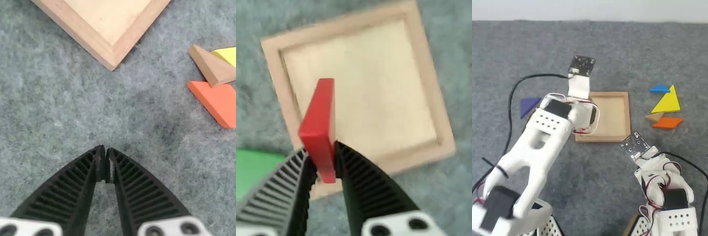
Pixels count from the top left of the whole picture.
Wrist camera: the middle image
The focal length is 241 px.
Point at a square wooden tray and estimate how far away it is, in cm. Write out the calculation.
Location: (427, 105)
Opposite edges: (284, 118), (436, 74)
Apparent size = sqrt((436 - 284)^2 + (118 - 74)^2) = 158 px
True size ≈ 10.7 cm
Distance = focal length * true size / apparent size = 241 * 10.7 / 158 = 16.3 cm
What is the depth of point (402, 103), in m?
0.17
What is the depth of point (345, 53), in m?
0.17
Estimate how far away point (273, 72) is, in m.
0.16
